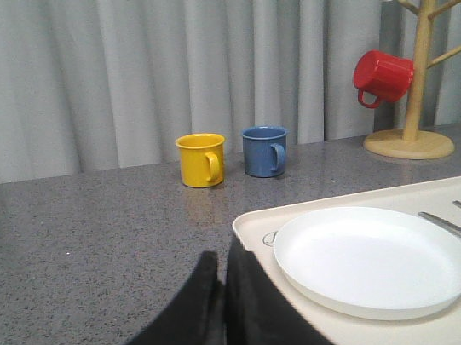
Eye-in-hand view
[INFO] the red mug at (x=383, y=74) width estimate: 0.09 m
